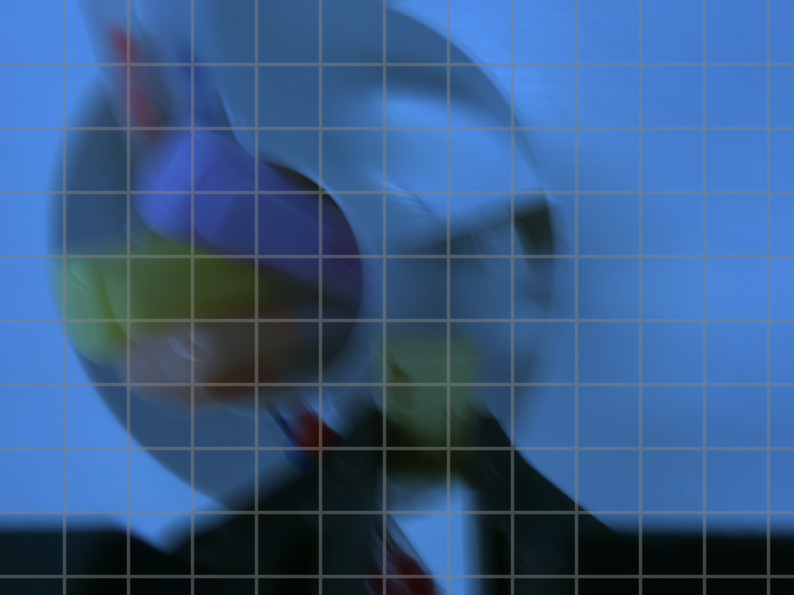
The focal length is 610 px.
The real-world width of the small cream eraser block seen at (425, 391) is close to 2 cm.
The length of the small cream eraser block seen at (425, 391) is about 3 cm.
